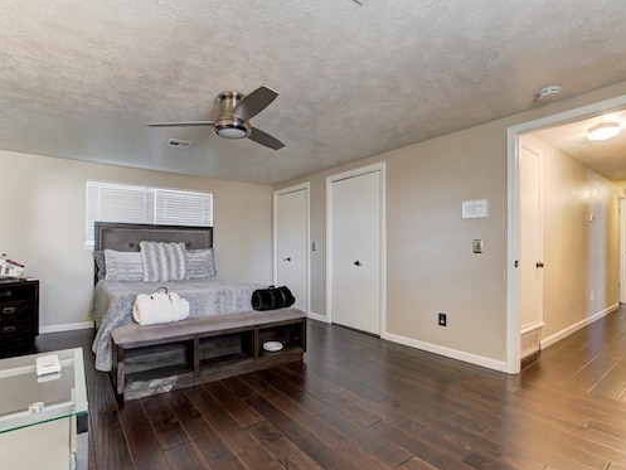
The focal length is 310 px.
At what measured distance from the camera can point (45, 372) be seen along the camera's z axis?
1.24 meters

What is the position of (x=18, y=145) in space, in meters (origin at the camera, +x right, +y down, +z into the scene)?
(-3.42, -1.03, 3.32)

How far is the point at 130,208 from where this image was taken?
14.2 ft

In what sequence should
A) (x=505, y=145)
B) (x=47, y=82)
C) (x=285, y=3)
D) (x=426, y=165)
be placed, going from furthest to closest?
(x=426, y=165) > (x=505, y=145) > (x=47, y=82) > (x=285, y=3)

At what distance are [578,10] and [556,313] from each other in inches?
137

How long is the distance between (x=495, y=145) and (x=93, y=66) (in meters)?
3.31

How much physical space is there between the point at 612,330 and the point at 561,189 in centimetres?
208

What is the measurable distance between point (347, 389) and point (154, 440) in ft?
4.61

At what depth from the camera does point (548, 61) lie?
2.18 metres

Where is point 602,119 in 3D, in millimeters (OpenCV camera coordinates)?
(2645, -1062, 3286)

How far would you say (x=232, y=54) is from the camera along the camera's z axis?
1.90m

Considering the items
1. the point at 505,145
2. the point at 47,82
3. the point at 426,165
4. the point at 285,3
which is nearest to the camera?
the point at 285,3

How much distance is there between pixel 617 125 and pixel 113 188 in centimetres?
580

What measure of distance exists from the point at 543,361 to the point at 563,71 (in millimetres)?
2630

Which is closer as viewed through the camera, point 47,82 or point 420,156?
point 47,82

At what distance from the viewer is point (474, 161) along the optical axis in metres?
3.29

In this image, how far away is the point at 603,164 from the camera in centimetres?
490

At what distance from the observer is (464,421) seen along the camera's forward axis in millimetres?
2073

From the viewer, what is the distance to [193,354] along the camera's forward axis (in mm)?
2401

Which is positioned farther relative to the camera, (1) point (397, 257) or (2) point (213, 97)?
(1) point (397, 257)

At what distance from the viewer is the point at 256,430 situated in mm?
1831

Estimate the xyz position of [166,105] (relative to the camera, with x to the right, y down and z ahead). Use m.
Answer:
(-1.21, -1.06, 2.50)

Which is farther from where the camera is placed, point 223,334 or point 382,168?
point 382,168
